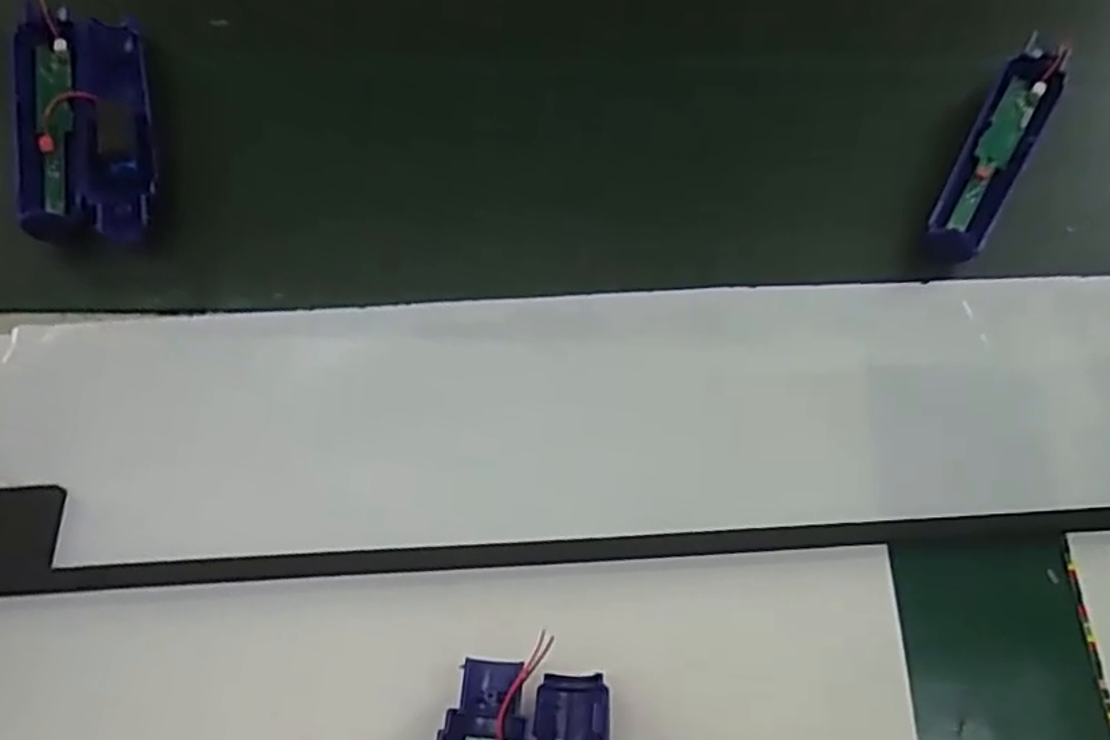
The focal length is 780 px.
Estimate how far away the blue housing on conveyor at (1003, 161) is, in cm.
45.2
